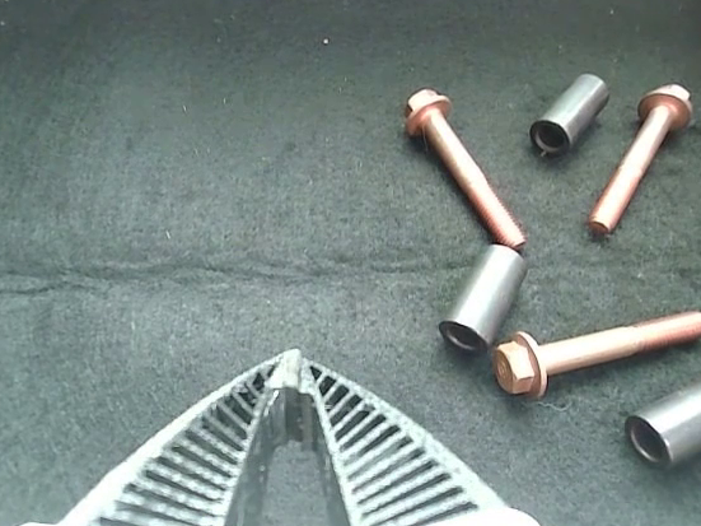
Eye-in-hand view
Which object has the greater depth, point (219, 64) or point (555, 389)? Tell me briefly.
The farther one is point (219, 64).
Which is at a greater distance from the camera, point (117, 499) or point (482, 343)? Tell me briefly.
point (482, 343)
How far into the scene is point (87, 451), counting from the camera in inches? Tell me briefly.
I'd say 6.5in.
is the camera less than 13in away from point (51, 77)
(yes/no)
Yes.
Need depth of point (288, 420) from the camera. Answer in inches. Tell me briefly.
4.6in, roughly.
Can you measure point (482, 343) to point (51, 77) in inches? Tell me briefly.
Best guess: 7.8in.
